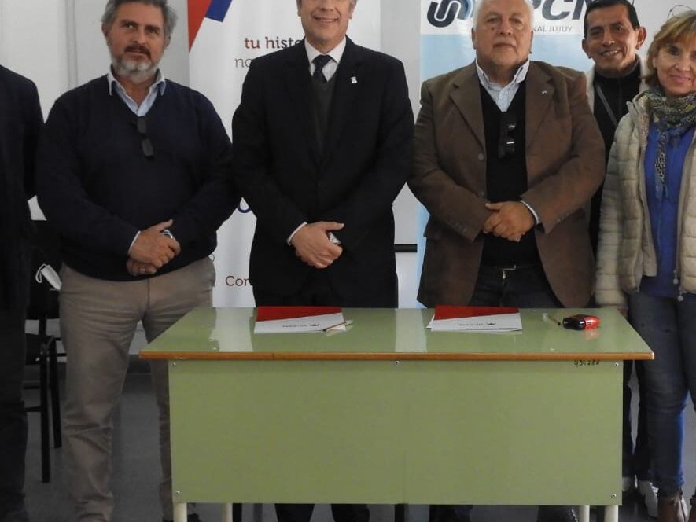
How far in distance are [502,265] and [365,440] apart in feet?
2.43

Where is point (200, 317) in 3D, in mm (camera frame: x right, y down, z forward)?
(-420, 160, 2674)

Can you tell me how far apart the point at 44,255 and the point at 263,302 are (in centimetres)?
151

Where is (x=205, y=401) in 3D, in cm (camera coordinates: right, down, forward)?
(-36, 35, 235)

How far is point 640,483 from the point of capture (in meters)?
3.20

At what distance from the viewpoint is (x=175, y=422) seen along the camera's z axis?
2.36 m

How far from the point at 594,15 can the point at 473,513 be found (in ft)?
5.79

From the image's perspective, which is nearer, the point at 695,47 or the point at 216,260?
the point at 695,47

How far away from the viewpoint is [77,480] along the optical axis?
282cm

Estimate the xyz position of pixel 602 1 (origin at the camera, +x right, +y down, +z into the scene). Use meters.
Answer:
(0.88, -0.90, 3.14)

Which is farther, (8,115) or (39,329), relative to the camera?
(39,329)

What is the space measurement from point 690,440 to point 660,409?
138cm

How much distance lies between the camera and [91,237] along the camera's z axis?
105 inches

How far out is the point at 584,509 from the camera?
8.51 ft

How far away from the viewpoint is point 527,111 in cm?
273

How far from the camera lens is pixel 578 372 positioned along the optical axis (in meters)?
2.25

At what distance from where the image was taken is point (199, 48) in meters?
4.78

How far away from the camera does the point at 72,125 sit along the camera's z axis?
2.76 meters

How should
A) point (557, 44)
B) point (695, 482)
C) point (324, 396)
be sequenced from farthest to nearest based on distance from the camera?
point (557, 44)
point (695, 482)
point (324, 396)

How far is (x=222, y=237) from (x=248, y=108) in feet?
7.25

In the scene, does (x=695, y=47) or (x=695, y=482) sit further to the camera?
(x=695, y=482)

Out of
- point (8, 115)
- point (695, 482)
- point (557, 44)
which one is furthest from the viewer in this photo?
point (557, 44)

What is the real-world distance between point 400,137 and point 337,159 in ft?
0.65
